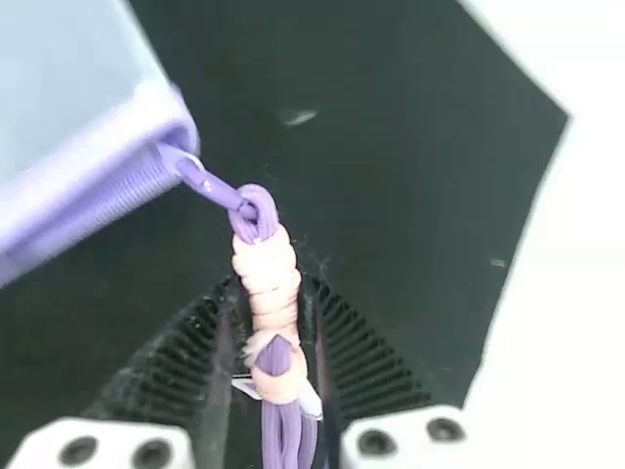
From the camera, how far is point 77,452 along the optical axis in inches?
2.84

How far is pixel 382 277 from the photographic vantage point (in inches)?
13.71

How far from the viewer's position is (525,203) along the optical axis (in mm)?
426

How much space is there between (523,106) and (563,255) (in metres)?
0.16

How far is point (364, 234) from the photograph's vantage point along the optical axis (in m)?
0.34

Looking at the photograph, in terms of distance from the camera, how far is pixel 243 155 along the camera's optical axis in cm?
28.7

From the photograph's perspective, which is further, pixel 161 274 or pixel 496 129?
pixel 496 129

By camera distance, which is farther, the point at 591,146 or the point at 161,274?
the point at 591,146

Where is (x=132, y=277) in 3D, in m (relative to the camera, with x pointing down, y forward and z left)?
(0.028, 0.262, 0.103)

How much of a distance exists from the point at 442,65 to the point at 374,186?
0.12 m

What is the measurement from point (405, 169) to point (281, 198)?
11.1cm

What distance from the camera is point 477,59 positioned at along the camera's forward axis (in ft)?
1.25

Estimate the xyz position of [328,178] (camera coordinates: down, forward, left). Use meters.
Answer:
(-0.037, 0.319, -0.016)

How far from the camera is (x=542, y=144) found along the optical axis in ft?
1.41

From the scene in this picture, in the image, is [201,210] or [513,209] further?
[513,209]

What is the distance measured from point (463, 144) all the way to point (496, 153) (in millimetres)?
43

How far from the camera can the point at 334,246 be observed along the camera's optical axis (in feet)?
1.07

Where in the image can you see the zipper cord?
(265, 258)
